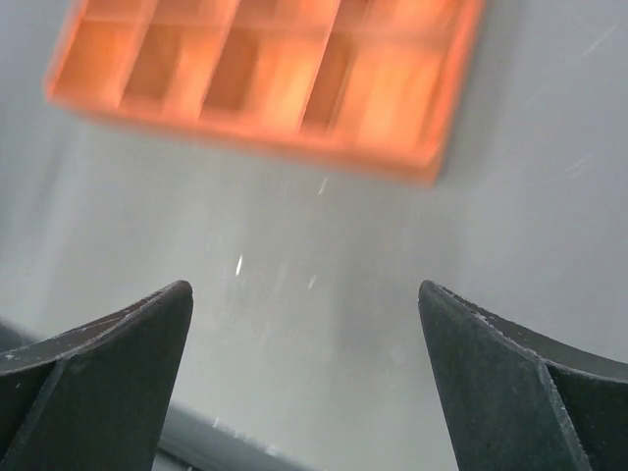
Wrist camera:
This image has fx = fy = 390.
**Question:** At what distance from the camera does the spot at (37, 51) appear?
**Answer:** about 428 mm

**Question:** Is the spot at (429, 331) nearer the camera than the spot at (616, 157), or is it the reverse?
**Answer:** the spot at (429, 331)

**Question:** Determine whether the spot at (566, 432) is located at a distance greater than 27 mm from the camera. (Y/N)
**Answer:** Y

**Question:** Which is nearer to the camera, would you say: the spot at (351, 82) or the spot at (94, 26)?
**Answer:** the spot at (351, 82)

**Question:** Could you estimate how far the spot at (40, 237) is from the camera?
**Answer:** about 377 mm

